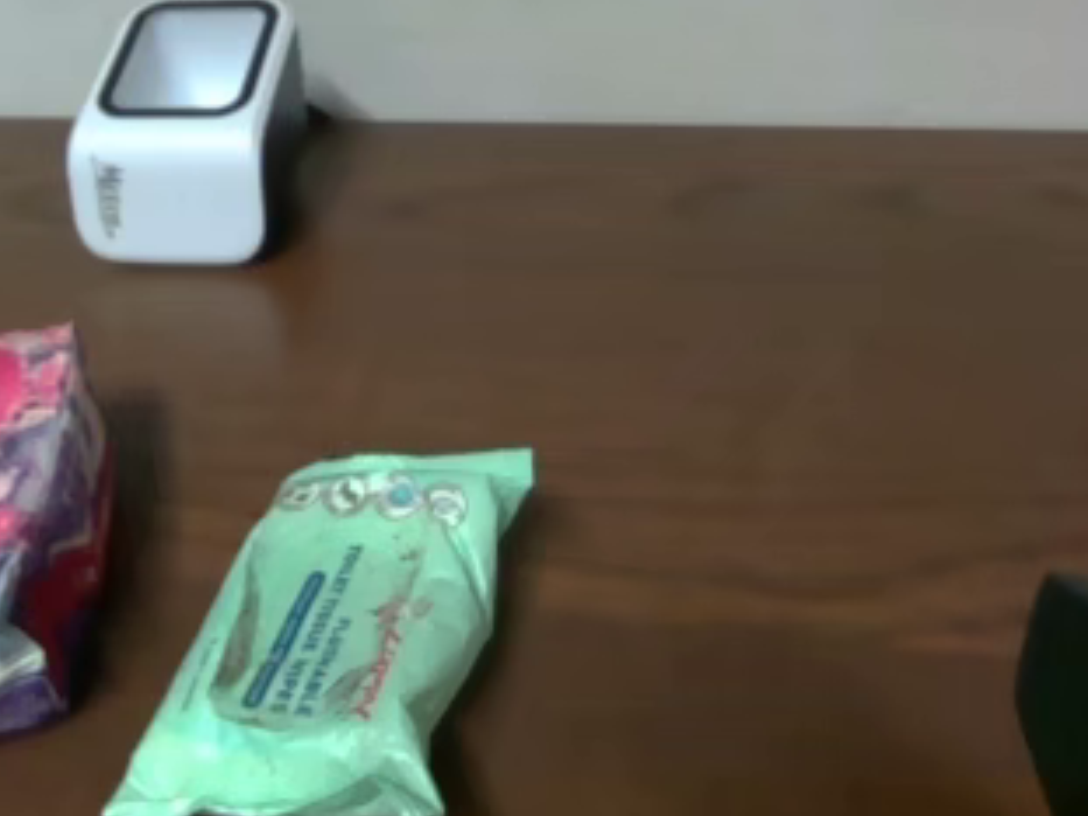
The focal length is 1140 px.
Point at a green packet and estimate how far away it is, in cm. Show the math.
Position in the image: (281, 747)
Endpoints: (207, 617), (461, 685)
Span in the image = √((461 − 207)² + (685 − 617)²) = 263 px
Real span ≈ 6.4 cm
Depth = focal length × real span / span in the image = 1140 × 6.4 / 263 = 27.7 cm
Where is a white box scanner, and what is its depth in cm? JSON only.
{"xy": [197, 110], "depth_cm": 48.2}
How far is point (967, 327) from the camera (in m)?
0.423
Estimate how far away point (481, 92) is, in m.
0.608
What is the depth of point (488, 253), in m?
0.497
